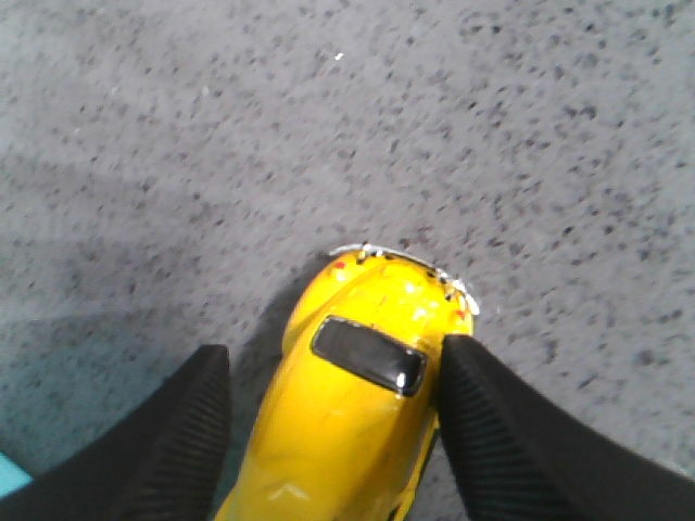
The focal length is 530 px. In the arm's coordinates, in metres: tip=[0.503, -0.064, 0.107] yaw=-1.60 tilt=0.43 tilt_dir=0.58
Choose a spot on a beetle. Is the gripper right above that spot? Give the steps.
Beetle: at (357, 424)
Spot straight below the gripper: (345, 390)
Offset right in the image ≈ 0.004 m
Offset up in the image ≈ -0.004 m
Image right, in the arm's axes = (cos(yaw), sin(yaw)) = (cos(-1.60), sin(-1.60)) = (-0.029, -1.000)
Image up, in the arm's axes = (-sin(yaw), cos(yaw)) = (1.000, -0.029)
Move = offset right × image right + offset up × image up = 0.004 × (-0.029, -1.000) + (-0.004) × (1.000, -0.029) = (-0.004, -0.004) m
New position = tip + move = (0.503, -0.064) + (-0.004, -0.004) = (0.499, -0.068) m
Distance to move = √((-0.004)² + (-0.004)²) = 0.006 m
Lined up (within 0.02 m)? 0.006 < 0.02, so yes
